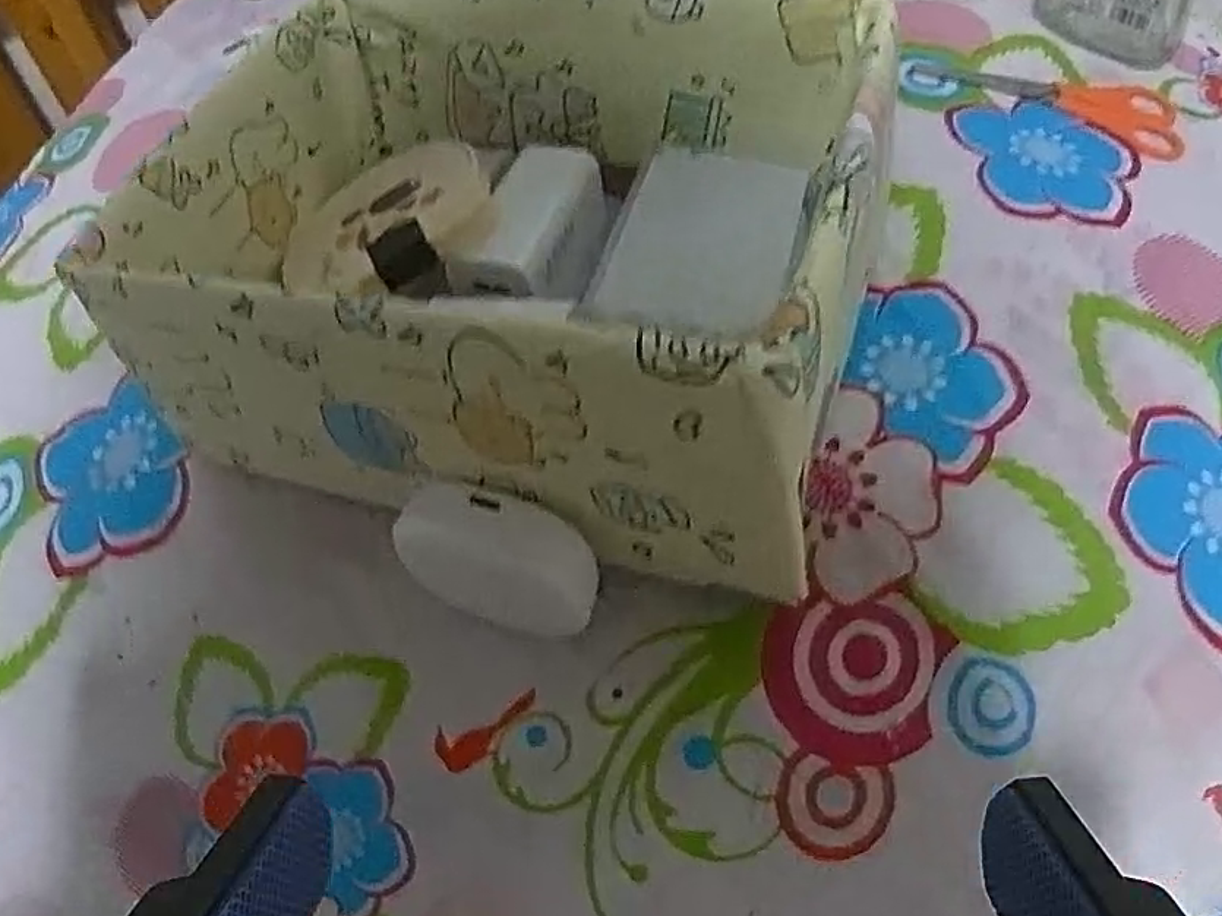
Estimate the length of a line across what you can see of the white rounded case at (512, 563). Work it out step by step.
Actual size ≈ 5.3 cm
Edges: (400, 512), (596, 601)
Size in pixels = √((596 − 400)² + (601 − 512)²) = 215 px
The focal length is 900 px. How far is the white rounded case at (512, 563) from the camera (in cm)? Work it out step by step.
Distance from the camera = focal length × actual size ÷ size in pixels = 900 × 5.3 ÷ 215 = 22.2 cm
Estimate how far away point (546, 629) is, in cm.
23.0
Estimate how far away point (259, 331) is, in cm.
18.3
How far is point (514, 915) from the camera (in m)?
0.206
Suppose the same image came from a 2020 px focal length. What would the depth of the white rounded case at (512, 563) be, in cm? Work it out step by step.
Distance from the camera = focal length × actual size ÷ size in pixels = 2020 × 5.3 ÷ 215 = 49.8 cm
